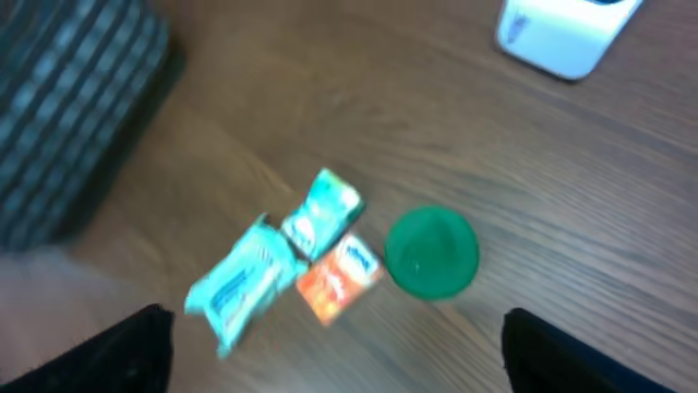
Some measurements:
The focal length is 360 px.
If this photo were rotated 90 degrees counterclockwise, would the small teal packet at (324, 203) end up below or above the green-lidded jar? Answer: Below.
Excluding the object nearer the right edge of the view, which one remains, the orange packet at (341, 281) or the white scanner? Answer: The orange packet.
If grasping right here misses the teal wipes pack, was the gripper too far to the left or right in the camera view? Answer: Right.
Which way, left or right, should the view swing so the shot moves off the white scanner and onto the small teal packet at (324, 203)? Answer: Left.
Scanning sideways across the image, starting from which edge, left or right, would the teal wipes pack turn up sooner? Answer: Left.
